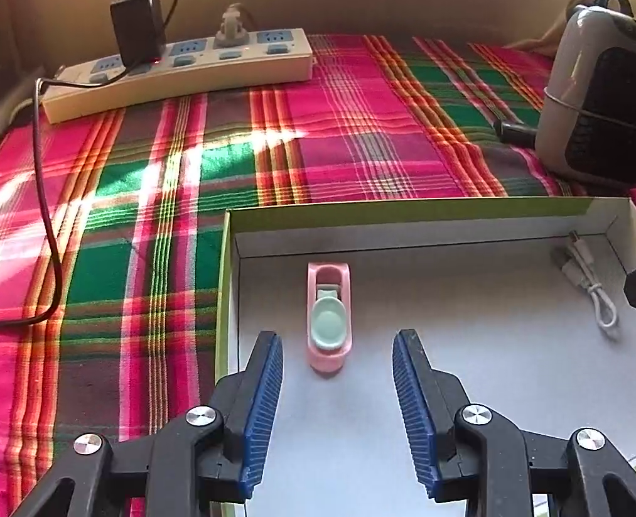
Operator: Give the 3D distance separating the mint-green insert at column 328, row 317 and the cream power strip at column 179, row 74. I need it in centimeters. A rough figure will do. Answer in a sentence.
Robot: The estimated distance from the cream power strip at column 179, row 74 to the mint-green insert at column 328, row 317 is 25 centimeters.
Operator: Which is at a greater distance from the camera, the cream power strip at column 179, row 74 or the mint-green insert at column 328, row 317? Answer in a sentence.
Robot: Between the mint-green insert at column 328, row 317 and the cream power strip at column 179, row 74, the one that lies farther from the camera is the cream power strip.
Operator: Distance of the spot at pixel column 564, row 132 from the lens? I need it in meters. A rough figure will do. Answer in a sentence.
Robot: The spot at pixel column 564, row 132 is at a depth of 0.21 meters.
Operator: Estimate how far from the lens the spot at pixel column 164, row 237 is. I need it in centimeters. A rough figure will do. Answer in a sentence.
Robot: The depth of the spot at pixel column 164, row 237 is 20 centimeters.
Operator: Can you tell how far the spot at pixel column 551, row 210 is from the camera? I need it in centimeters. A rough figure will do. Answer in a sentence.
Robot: In camera coordinates, the spot at pixel column 551, row 210 has a depth of 19 centimeters.
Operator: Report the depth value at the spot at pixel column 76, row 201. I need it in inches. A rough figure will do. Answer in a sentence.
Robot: From the viewpoint of this photo, the spot at pixel column 76, row 201 is 9 inches away.
